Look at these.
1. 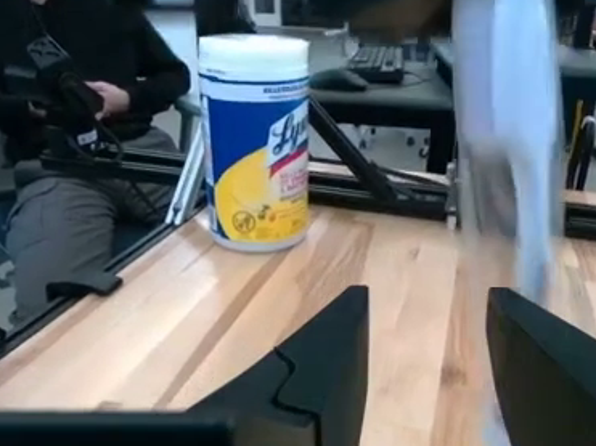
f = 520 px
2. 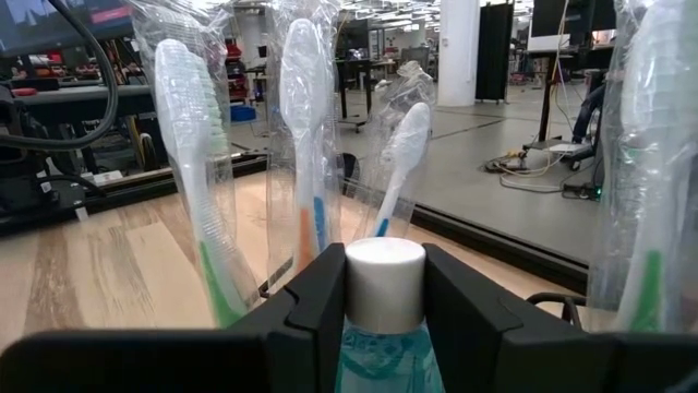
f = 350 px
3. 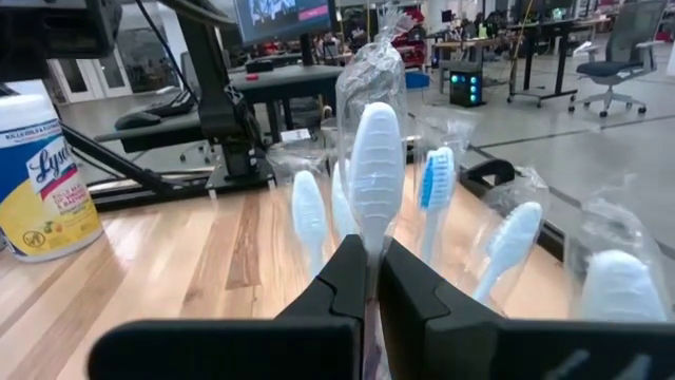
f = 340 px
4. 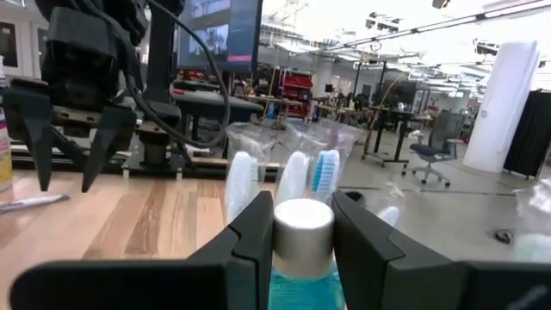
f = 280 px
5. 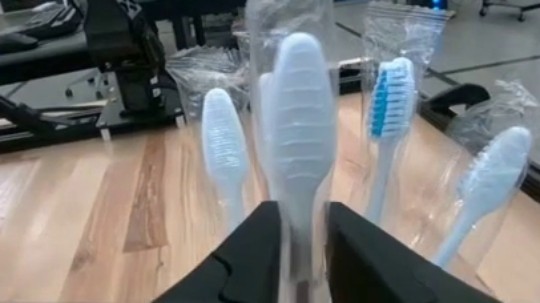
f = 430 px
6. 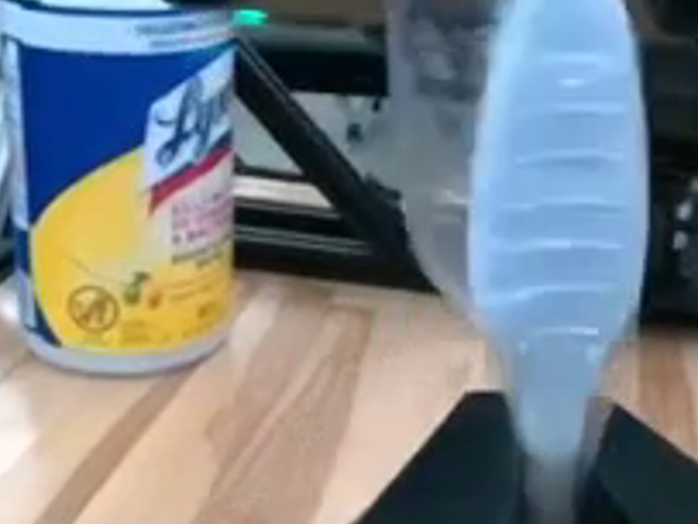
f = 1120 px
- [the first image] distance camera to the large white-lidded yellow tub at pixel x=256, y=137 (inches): 20.0
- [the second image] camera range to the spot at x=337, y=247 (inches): 4.0
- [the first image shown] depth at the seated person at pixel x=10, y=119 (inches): 50.7
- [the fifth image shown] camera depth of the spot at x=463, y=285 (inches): 2.6
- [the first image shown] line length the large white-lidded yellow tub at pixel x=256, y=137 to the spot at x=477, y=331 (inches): 10.7
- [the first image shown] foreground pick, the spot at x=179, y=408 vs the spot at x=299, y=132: spot at x=179, y=408
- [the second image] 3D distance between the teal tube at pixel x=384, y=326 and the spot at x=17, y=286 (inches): 15.4
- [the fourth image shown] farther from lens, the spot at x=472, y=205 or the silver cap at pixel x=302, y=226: spot at x=472, y=205
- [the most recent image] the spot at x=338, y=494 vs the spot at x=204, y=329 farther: spot at x=204, y=329
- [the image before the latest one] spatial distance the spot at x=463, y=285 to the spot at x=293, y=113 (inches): 1.8
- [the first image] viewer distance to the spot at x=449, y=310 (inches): 18.0
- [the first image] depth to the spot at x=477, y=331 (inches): 16.9
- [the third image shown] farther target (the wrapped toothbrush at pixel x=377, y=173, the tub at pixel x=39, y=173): tub
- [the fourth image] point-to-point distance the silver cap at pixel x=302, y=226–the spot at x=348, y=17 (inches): 247.5
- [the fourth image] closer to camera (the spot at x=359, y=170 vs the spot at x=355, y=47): spot at x=359, y=170
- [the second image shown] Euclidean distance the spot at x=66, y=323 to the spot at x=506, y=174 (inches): 115.5
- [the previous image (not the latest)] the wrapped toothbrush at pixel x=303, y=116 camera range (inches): 3.7
